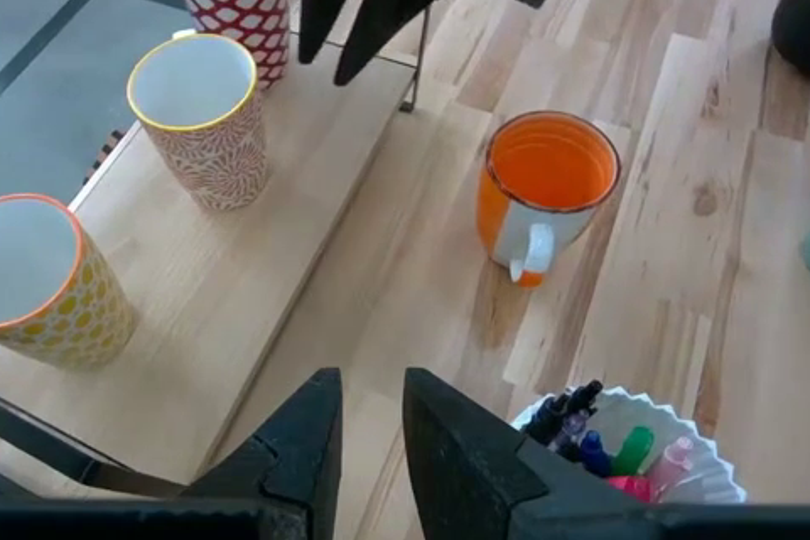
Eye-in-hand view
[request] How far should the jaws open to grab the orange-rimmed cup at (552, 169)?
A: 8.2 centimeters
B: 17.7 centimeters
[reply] A
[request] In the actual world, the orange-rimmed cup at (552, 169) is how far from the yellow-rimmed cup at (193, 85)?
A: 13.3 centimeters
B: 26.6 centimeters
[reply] B
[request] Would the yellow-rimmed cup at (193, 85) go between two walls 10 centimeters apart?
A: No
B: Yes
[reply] B
